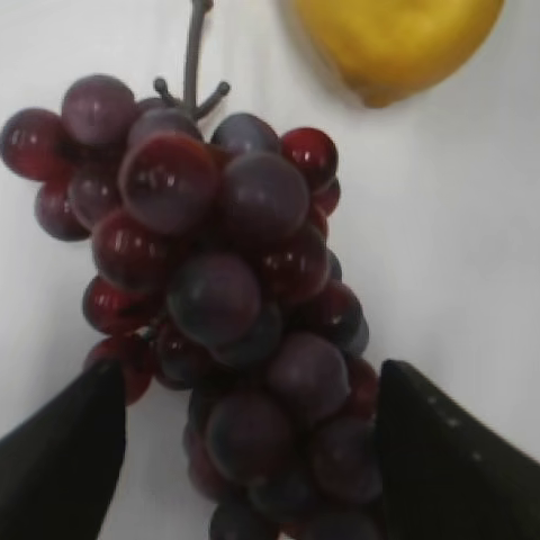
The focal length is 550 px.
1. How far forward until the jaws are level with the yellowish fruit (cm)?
4.5 cm.
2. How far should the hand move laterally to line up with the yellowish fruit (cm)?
3.5 cm right, approximately.
